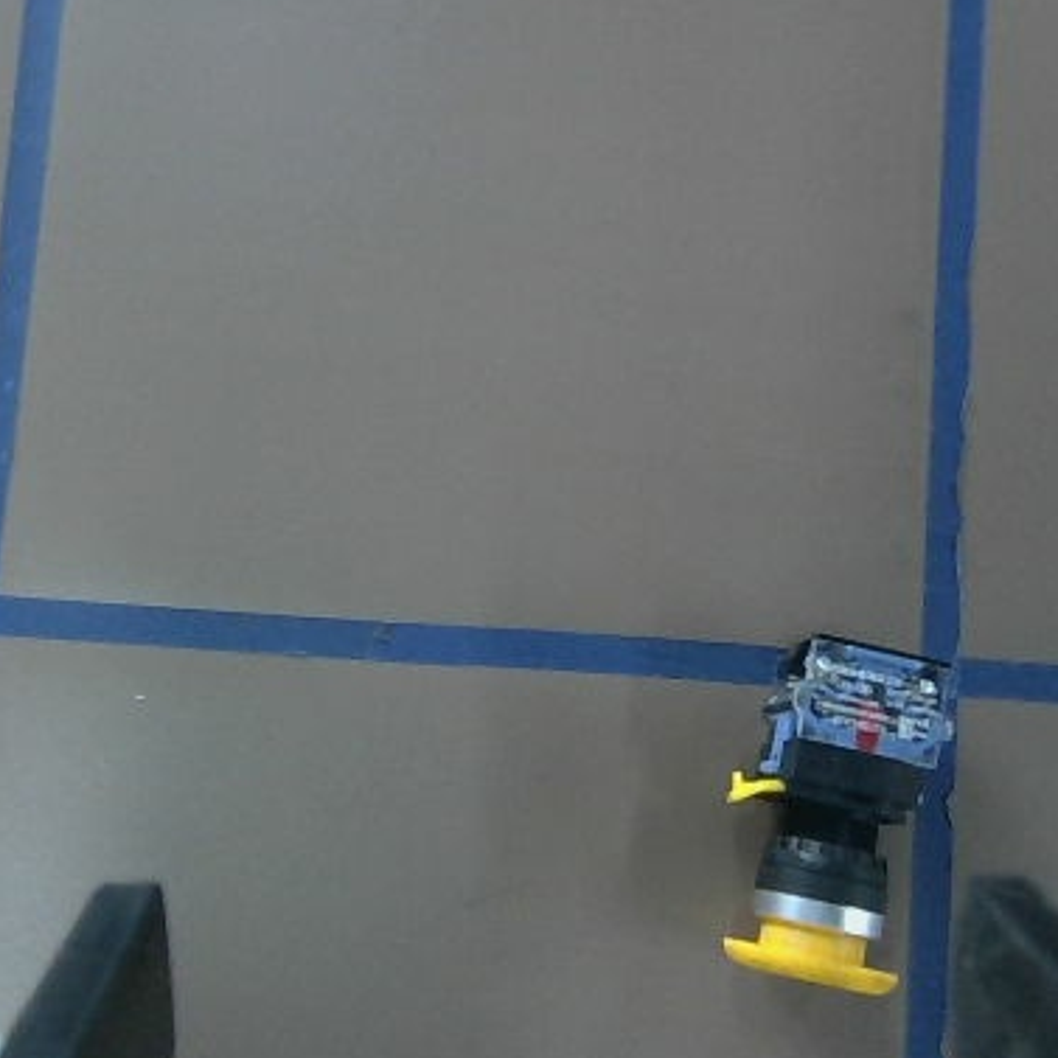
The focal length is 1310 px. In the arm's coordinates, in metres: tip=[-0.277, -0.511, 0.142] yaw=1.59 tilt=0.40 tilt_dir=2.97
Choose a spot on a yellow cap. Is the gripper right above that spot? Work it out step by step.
Yellow cap: pixel (792, 949)
Spot straight below the gripper: (477, 884)
Error right in the picture ≈ 0.069 m
Error up in the picture ≈ -0.014 m
Picture right, in the arm's axes = (cos(yaw), sin(yaw)) = (cos(1.59), sin(1.59)) = (-0.019, 1.000)
Picture up, in the arm's axes = (-sin(yaw), cos(yaw)) = (-1.000, -0.019)
Move = error right · picture right + error up · picture up = 0.069 · (-0.019, 1.000) + (-0.014) · (-1.000, -0.019) = (0.013, 0.069) m
Goal = tip + move = (-0.277, -0.511) + (0.013, 0.069) = (-0.264, -0.442) m
Length of the move = √(0.013² + 0.069²) = 0.070 m
Lined up (within 0.02 m)? 0.070 ≥ 0.02, so no
